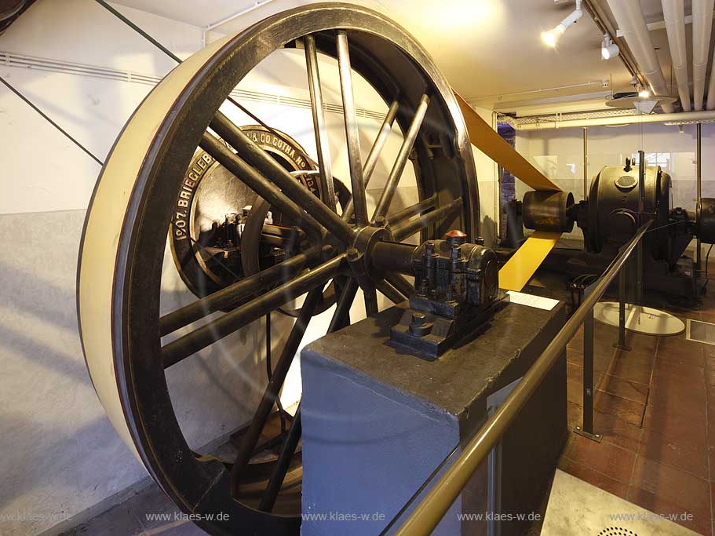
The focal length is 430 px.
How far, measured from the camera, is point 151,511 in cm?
189

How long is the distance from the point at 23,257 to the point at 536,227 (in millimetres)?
4053

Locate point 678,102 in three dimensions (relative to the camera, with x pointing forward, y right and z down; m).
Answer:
(5.11, 3.76, -1.94)

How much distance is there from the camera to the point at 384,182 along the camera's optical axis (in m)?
3.42

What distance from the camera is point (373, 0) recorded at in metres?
2.25

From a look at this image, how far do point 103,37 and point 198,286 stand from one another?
1.13 meters

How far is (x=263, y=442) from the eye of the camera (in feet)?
7.56

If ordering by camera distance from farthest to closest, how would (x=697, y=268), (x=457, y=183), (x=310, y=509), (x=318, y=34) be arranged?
1. (x=697, y=268)
2. (x=457, y=183)
3. (x=318, y=34)
4. (x=310, y=509)

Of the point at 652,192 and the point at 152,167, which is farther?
the point at 652,192

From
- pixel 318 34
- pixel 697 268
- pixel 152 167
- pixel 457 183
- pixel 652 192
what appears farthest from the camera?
pixel 697 268

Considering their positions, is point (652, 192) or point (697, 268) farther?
point (697, 268)

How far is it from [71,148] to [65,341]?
2.58 feet

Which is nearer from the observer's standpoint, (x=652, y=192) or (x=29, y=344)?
(x=29, y=344)

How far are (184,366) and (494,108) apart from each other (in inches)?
196

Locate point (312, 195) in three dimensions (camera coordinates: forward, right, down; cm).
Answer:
(140, -15, -24)

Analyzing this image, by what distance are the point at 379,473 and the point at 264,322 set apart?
5.03ft

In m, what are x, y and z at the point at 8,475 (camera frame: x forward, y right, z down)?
(1.59, -1.33, 0.79)

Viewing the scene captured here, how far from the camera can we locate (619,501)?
57.9 inches

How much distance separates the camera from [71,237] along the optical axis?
172cm

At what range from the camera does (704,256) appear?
17.6ft

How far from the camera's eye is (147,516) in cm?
186

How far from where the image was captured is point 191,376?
2155 mm

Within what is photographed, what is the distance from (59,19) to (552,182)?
399 cm
